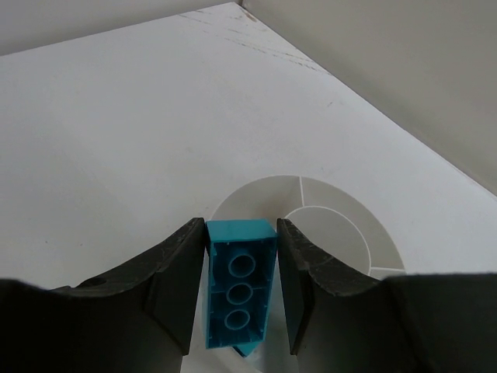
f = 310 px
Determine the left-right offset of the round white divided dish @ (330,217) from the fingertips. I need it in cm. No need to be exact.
6cm right

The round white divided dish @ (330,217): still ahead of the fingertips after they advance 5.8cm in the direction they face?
nope

